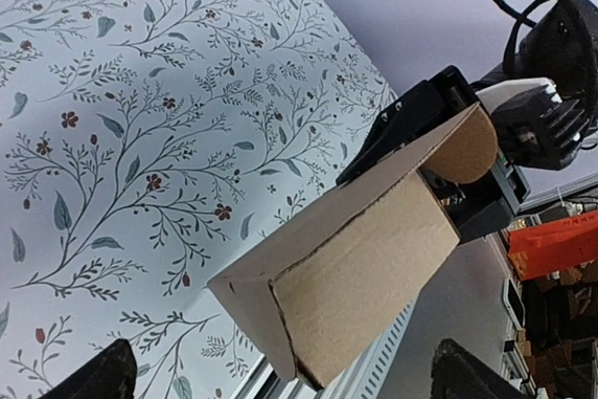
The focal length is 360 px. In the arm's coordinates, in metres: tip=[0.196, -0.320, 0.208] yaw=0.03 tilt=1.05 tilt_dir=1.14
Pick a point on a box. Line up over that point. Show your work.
Box: pixel (313, 294)
Spot straight below the gripper: (121, 342)
Offset right in the picture ~ 0.032 m
Offset up in the picture ~ 0.027 m
Picture right, in the arm's axes = (cos(yaw), sin(yaw)) = (cos(0.03), sin(0.03)) = (1.000, 0.030)
Picture up, in the arm's axes = (-sin(yaw), cos(yaw)) = (-0.030, 1.000)
Move = offset right * picture right + offset up * picture up = 0.032 * (1.000, 0.030) + 0.027 * (-0.030, 1.000) = (0.031, 0.028) m
Goal = tip + move = (0.196, -0.320) + (0.031, 0.028) = (0.227, -0.292) m
Distance to move = sqrt(0.031**2 + 0.028**2) = 0.042 m
Lined up already (within 0.02 m)? 0.042 >= 0.02, so no
